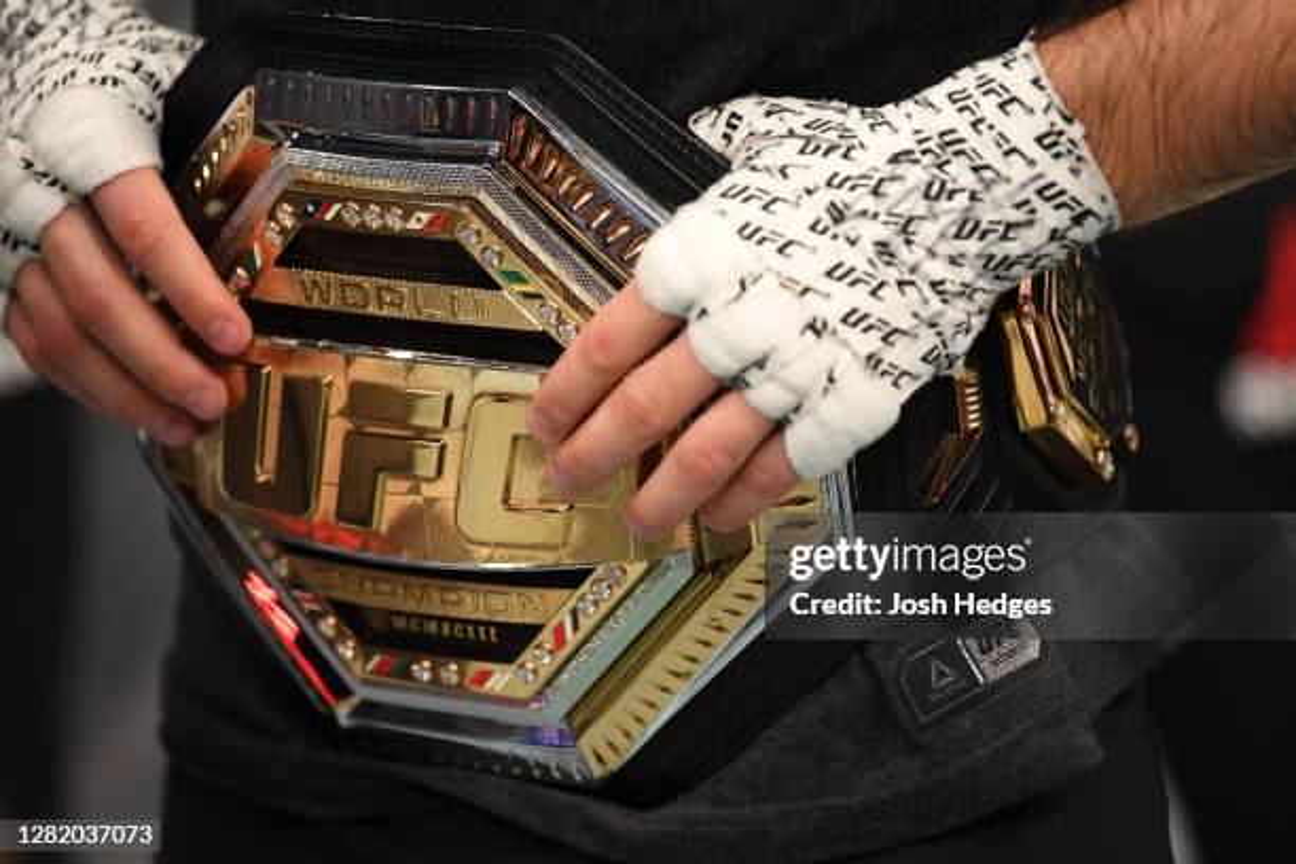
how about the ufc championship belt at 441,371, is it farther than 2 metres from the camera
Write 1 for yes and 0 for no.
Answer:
0
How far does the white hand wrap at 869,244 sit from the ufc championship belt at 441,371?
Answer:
approx 0.166 metres
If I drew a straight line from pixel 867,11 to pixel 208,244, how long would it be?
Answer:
About 0.263 metres, straight-line.
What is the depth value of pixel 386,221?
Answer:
It's roughly 0.858 metres from the lens.
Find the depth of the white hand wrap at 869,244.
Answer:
About 0.802 metres from the camera.
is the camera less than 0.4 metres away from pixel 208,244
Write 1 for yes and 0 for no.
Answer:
0
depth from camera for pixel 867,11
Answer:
Its depth is about 0.861 metres.
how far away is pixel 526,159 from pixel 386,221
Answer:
Somewhere around 0.058 metres.
